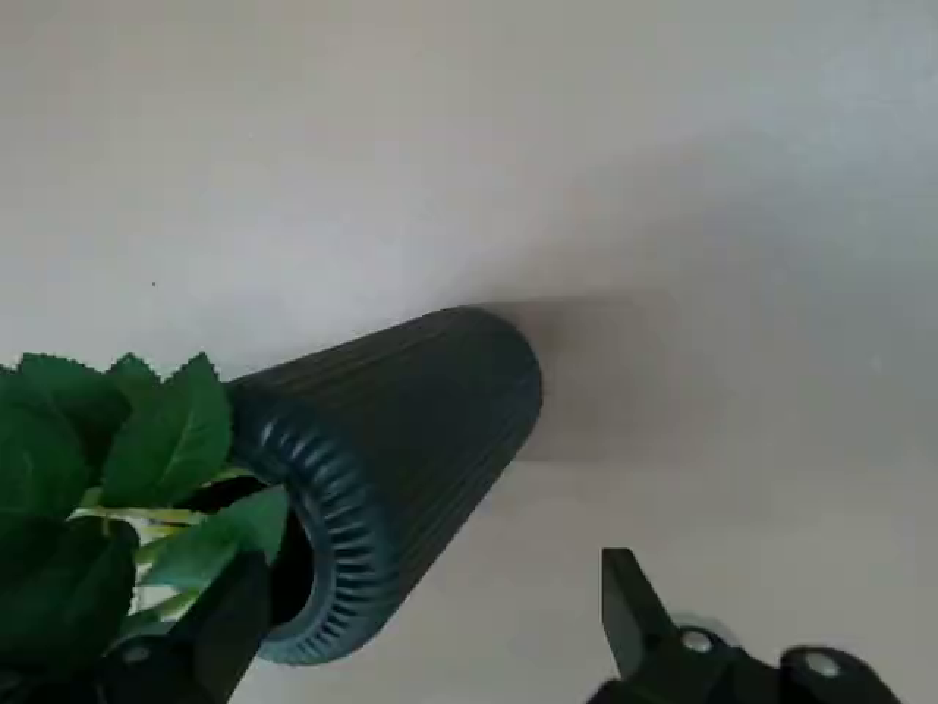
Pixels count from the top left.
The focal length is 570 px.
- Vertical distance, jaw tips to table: 18.2 centimetres
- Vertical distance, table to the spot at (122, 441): 21.9 centimetres
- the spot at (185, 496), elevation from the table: 21.0 centimetres
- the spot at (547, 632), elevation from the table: 0.0 centimetres
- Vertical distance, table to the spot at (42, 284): 0.0 centimetres
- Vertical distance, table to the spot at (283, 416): 19.2 centimetres
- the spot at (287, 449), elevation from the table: 19.6 centimetres
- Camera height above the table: 31.0 centimetres
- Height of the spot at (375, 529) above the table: 19.2 centimetres
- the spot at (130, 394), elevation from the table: 20.8 centimetres
